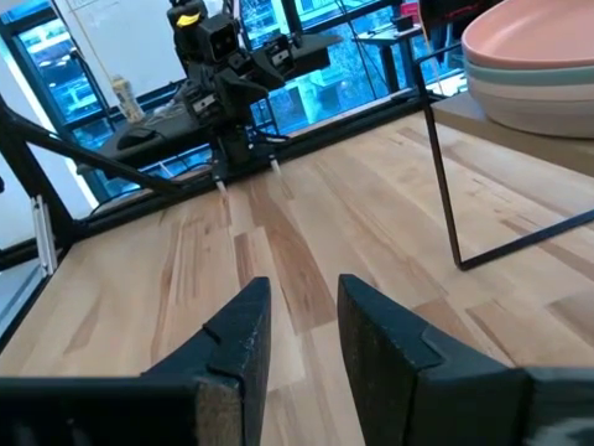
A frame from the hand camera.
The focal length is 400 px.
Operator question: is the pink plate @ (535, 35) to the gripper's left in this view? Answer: no
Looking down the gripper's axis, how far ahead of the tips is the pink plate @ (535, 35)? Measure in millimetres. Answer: 199 millimetres
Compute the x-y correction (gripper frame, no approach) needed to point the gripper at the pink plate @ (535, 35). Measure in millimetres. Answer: 170 millimetres right, 81 millimetres up
